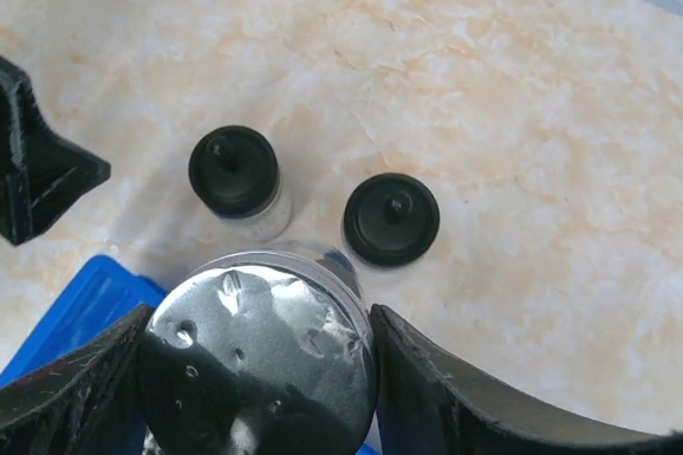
As seen in the photo, which lies farther from the camera: the silver-capped jar at pixel (255, 350) or the black cap at pixel (391, 210)?

The black cap

Could a parallel gripper set to 3 cm close around the black cap at pixel (391, 210)?

No

